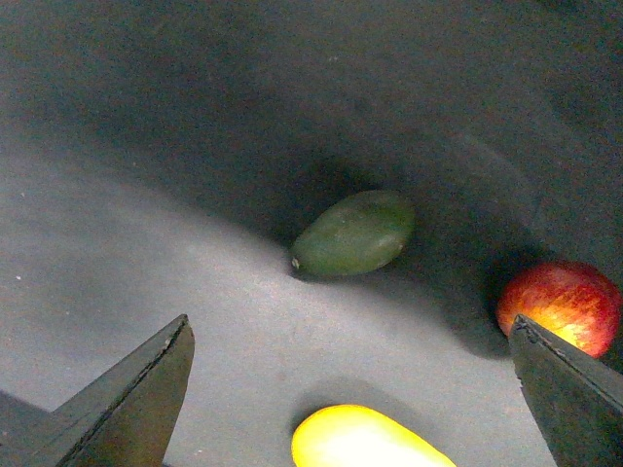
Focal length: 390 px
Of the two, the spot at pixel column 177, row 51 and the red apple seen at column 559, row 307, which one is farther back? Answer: the spot at pixel column 177, row 51
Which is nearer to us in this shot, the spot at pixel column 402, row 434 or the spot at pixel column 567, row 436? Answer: the spot at pixel column 567, row 436
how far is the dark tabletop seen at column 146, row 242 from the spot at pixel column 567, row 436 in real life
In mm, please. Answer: 287 mm
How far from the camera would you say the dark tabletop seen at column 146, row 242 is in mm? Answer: 299 mm
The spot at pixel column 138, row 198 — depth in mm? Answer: 309 mm
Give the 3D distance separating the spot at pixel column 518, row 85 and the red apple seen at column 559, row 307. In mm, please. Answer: 247 mm
